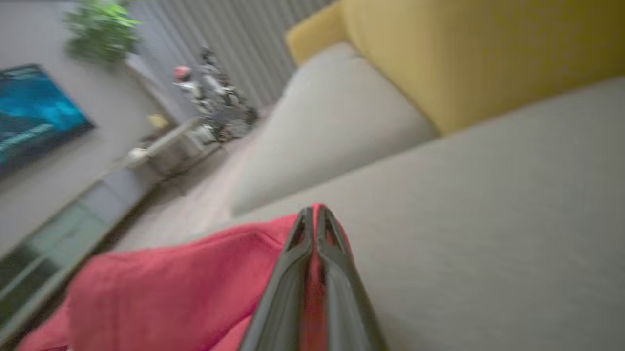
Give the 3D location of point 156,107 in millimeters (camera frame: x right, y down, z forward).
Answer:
(-2003, -1127, 3035)

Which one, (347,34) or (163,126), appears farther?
(163,126)

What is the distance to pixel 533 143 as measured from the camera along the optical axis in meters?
0.26

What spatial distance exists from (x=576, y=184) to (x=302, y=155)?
493 mm

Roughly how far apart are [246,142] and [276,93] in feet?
4.58

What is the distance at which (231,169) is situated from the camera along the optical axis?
80.41 inches

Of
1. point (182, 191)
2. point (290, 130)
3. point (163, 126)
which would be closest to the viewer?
point (290, 130)

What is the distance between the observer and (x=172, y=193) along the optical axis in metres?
2.40

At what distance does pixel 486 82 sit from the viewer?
0.40 meters

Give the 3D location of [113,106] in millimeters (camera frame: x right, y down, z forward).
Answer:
(-2293, -1024, 2691)

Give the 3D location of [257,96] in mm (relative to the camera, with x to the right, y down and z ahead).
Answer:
(-840, -1480, 3597)

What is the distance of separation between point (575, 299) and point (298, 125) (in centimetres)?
72.0

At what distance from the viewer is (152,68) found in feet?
11.28

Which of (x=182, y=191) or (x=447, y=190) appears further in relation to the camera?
(x=182, y=191)

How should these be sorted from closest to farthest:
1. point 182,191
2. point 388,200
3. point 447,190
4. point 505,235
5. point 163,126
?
point 505,235 < point 447,190 < point 388,200 < point 182,191 < point 163,126

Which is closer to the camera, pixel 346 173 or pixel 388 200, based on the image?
pixel 388 200

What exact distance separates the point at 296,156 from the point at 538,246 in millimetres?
514

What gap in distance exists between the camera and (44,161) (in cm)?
194.7

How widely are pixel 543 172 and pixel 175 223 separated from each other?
193.7 centimetres

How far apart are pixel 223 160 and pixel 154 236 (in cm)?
99.4

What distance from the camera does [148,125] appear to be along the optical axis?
3.06 metres

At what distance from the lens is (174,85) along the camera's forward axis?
356.6 cm

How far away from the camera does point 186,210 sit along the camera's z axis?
6.004 feet
